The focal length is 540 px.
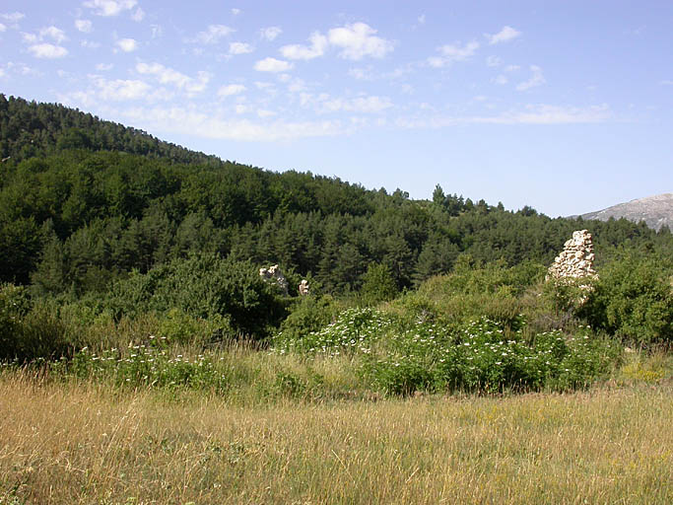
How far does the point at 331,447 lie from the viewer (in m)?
3.88

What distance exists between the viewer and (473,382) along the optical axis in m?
6.96

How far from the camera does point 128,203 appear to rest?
7431 centimetres

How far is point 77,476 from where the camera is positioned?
3055mm

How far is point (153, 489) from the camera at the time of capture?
9.80 feet

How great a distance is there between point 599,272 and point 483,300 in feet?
11.2

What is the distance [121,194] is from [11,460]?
75099 millimetres

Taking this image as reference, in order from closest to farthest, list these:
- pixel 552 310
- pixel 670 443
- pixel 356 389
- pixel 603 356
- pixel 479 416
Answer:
pixel 670 443
pixel 479 416
pixel 356 389
pixel 603 356
pixel 552 310

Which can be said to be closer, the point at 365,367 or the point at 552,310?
the point at 365,367

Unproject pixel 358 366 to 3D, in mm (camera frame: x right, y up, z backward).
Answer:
(310, -1628, -7738)

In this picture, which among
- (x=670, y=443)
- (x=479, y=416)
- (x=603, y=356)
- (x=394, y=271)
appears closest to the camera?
(x=670, y=443)

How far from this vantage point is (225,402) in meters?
5.52

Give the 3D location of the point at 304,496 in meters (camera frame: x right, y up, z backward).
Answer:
(-0.18, -1.38, -3.07)

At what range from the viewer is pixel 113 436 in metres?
3.62

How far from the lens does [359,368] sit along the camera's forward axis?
758 centimetres

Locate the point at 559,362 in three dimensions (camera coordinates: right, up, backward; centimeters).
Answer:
(336, -166, -816)

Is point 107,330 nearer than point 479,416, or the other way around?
point 479,416

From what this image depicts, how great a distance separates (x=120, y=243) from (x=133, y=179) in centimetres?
2231

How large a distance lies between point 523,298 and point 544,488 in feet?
35.9

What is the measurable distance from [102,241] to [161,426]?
58496 mm

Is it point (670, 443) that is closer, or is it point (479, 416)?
point (670, 443)

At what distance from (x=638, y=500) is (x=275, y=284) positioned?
13712mm

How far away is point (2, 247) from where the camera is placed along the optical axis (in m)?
54.2
